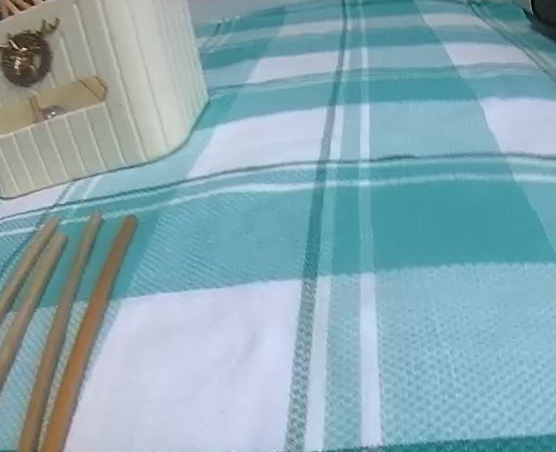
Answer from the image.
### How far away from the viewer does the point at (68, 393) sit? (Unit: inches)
6 in

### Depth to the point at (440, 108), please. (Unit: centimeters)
30 cm

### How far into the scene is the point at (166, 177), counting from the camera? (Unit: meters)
0.29 m

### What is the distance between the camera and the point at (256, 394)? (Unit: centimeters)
14 cm

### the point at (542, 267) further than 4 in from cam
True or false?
true

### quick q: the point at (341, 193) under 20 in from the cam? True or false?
true

